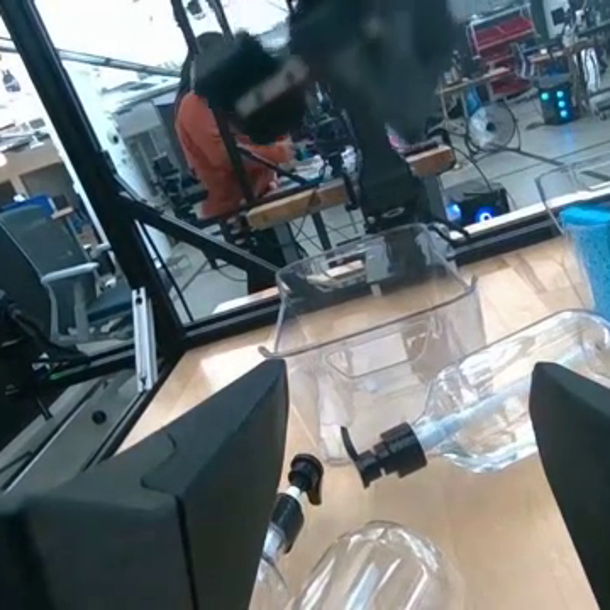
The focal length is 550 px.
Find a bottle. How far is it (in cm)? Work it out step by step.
Position in the image: (471, 429)
Edge pixels: (466, 356), (518, 459)
Apparent size = sqrt((518 - 466)**2 + (459 - 356)**2) = 115 px
Physical size ~ 7.6 cm
Distance from the camera = focal length * physical size / apparent size = 550 * 7.6 / 115 = 36.3 cm
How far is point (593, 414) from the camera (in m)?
0.083
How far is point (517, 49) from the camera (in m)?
4.238
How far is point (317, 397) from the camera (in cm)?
40.8
